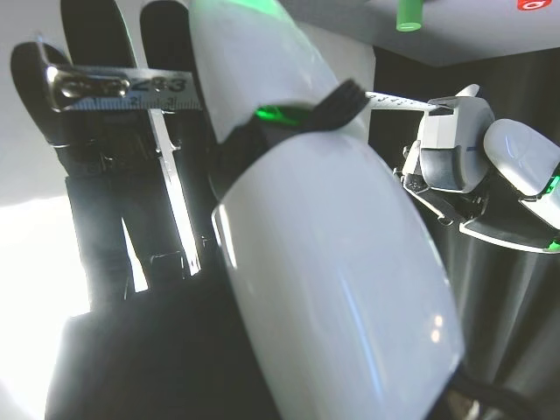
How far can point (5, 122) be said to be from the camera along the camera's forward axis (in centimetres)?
21.0

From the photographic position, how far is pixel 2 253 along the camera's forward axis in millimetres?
224

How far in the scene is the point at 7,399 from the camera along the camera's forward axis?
24.4cm
